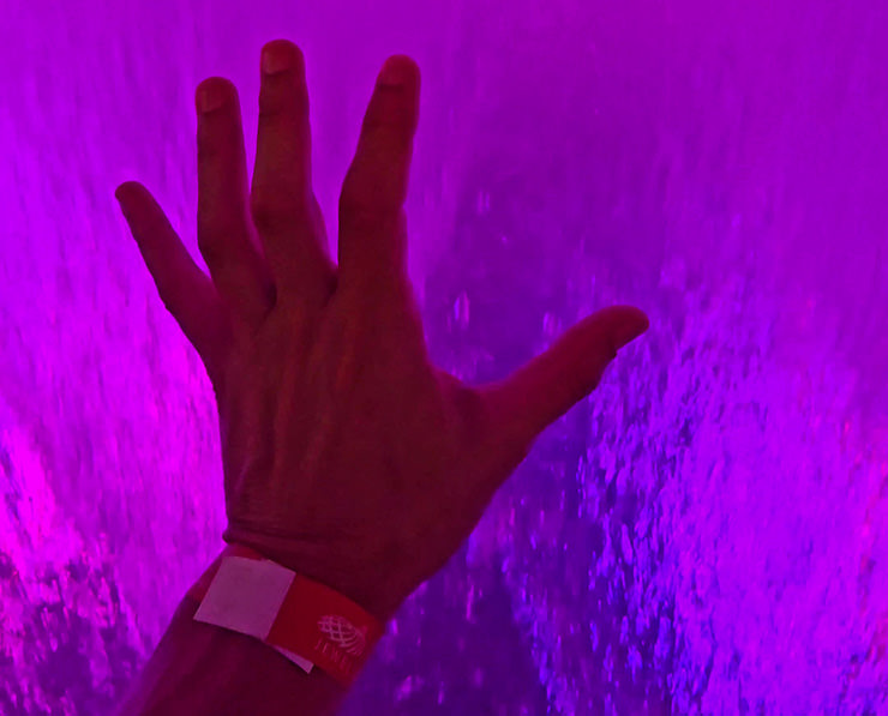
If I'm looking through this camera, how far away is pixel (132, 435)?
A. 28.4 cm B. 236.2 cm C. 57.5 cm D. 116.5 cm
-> C.
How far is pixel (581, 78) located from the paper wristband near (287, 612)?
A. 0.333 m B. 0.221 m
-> B.
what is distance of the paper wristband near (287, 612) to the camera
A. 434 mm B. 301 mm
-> A.
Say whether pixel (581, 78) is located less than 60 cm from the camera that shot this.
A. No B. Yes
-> B.
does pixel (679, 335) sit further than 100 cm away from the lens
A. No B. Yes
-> A.
